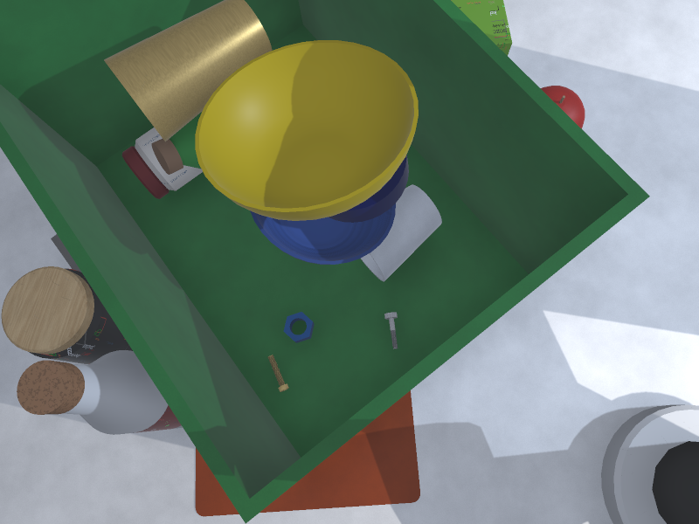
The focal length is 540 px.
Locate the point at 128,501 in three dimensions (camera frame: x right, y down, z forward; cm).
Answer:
(-20.7, 22.4, 50.7)

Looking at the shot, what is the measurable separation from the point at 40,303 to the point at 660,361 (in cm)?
54.6

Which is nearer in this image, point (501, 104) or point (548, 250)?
point (501, 104)

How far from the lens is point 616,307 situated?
53.0cm

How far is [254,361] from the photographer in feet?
1.74

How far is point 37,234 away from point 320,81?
357 mm

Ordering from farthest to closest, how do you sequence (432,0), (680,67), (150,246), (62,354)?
1. (680,67)
2. (150,246)
3. (62,354)
4. (432,0)

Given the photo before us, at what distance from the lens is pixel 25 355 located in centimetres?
54.8

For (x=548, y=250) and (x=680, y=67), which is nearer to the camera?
(x=548, y=250)

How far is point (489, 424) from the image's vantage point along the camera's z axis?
20.01 inches

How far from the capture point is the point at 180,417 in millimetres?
308

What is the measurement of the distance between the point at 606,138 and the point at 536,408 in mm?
293

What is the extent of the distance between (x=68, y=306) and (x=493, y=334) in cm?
37.5

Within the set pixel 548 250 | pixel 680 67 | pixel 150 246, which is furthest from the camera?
pixel 680 67

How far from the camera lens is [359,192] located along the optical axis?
0.35 metres

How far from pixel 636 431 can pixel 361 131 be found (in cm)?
34.9

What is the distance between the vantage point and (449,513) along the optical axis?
1.609 feet

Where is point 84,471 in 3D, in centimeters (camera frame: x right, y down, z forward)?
(-25.2, 19.9, 51.6)

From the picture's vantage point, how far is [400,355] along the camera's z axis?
52.5cm

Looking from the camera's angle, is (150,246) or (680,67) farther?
(680,67)

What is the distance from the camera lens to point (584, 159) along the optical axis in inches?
13.52

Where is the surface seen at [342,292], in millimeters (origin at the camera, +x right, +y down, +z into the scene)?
(-7, 30, 544)

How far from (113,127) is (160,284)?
0.660 ft
